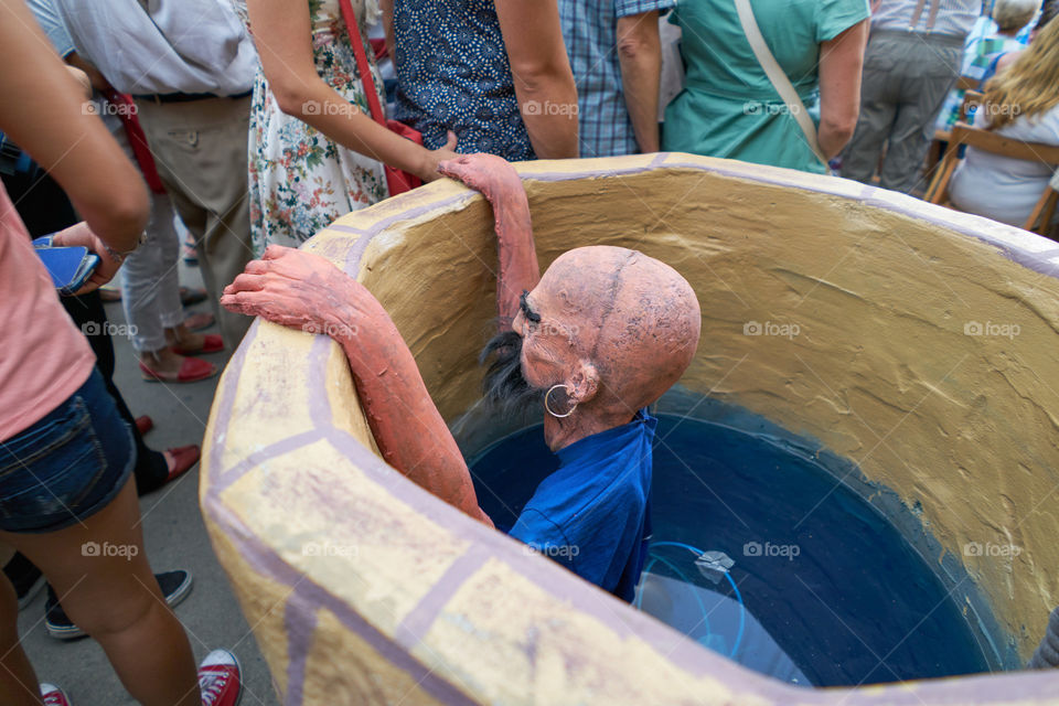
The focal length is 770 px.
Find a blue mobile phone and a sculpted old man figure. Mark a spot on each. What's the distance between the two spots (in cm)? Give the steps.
Blue mobile phone: at (66, 264), depth ≈ 133.8 cm
Sculpted old man figure: at (535, 360), depth ≈ 135.7 cm
Difference in the image plane ≈ 83.2 cm
Depth difference = 135.7 - 133.8 = 1.9 cm
Distance = √(difference in the image plane² + depth difference²) = √(83.2² + 1.9²) = 83.2 cm
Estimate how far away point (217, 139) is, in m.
2.19
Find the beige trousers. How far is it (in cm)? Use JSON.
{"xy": [206, 186], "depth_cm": 223.5}
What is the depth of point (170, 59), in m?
1.97
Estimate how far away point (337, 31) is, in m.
1.67
